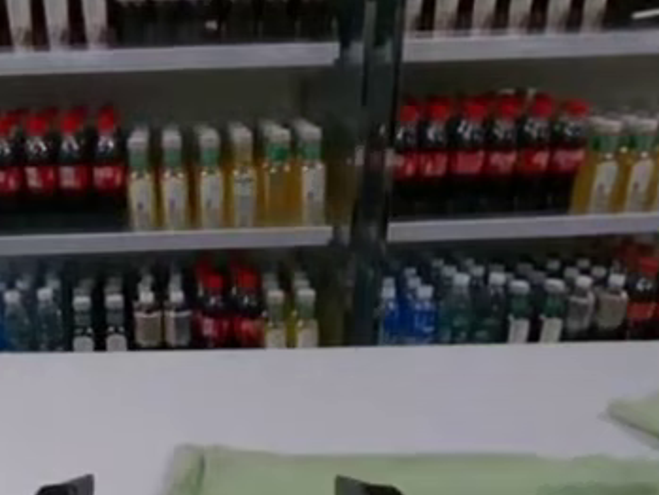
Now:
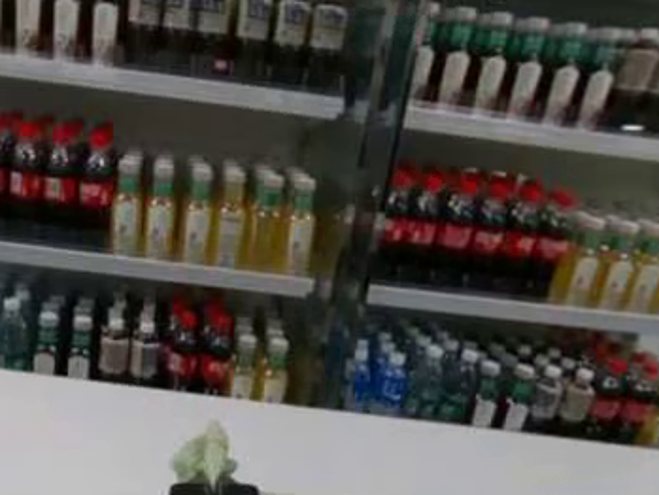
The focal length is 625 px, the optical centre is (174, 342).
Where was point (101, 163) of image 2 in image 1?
[110, 145]
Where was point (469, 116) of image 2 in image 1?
[468, 38]
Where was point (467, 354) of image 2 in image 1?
[494, 277]
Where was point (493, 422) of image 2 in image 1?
[529, 338]
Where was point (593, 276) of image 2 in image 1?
[614, 180]
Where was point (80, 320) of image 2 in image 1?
[111, 299]
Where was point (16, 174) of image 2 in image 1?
[30, 169]
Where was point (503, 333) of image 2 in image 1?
[529, 251]
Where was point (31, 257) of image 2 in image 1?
[57, 246]
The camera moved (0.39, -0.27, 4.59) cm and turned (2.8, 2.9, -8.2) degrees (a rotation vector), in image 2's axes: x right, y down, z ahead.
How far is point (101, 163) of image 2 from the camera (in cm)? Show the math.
In image 1: (110, 145)
Lens distortion: small
Without the rotation = (110, 145) rotated by (-2.8, -2.9, 8.2) degrees = (106, 168)
Disparity in x = 106 - 101 = 5 px, too small to triangulate
Estimated depth ≈ 126.4 cm
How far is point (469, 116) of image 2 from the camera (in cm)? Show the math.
In image 1: (468, 38)
Lens distortion: small
Without the rotation = (468, 38) rotated by (-2.8, -2.9, 8.2) degrees = (461, 122)
Disparity in x = 461 - 469 = -8 px, too small to triangulate
Estimated depth ≈ 122.8 cm
